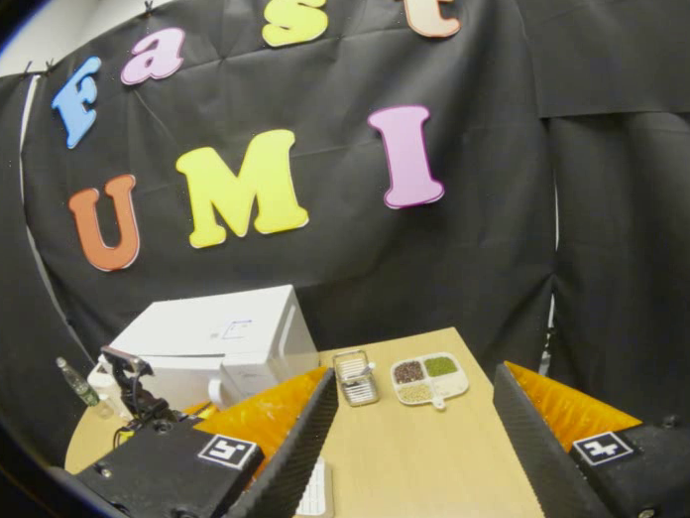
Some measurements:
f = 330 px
How long would a straight line from the spot at (196, 53) to the spot at (558, 111) be?
a. 107.1 centimeters
b. 51.2 centimeters
=> a
Between the spot at (608, 341) and the spot at (186, 319), what's the distance?
a. 16.6 centimeters
b. 59.2 centimeters
c. 31.4 centimeters
d. 111.9 centimeters
=> d
How far away from the viewer does the spot at (509, 97) sit?
a. 32.0 centimeters
b. 14.6 centimeters
c. 6.7 centimeters
d. 70.0 centimeters
=> d
Estimate depth: the spot at (186, 319).
a. 48.3 centimeters
b. 136.3 centimeters
c. 96.4 centimeters
d. 68.2 centimeters
=> d
For the spot at (180, 152) and the spot at (650, 356), whose distance to the camera is larger?
a. the spot at (650, 356)
b. the spot at (180, 152)
=> b
Depth to the spot at (196, 53), please.
a. 68.1 centimeters
b. 43.5 centimeters
=> a
The spot at (558, 111) is less than 120 centimeters from camera, true?
a. Yes
b. No
=> a
From the camera, how far is the spot at (608, 341)?
a. 29.9 centimeters
b. 63.9 centimeters
=> b
